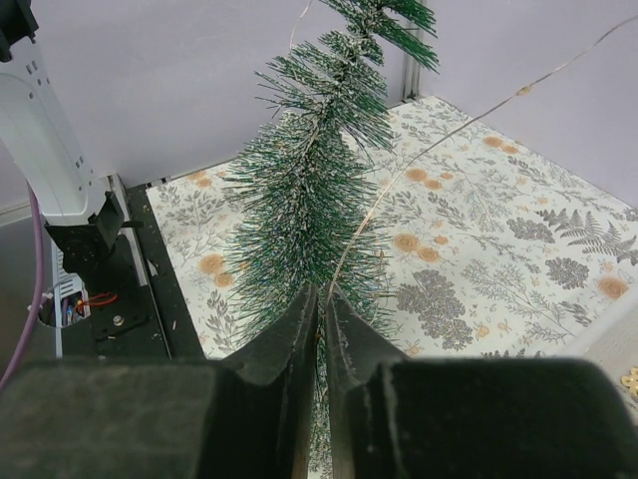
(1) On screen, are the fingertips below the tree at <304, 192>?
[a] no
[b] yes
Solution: b
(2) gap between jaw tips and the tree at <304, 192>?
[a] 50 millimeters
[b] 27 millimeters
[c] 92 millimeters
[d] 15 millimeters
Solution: c
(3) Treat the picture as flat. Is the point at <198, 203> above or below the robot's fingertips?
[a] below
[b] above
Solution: b
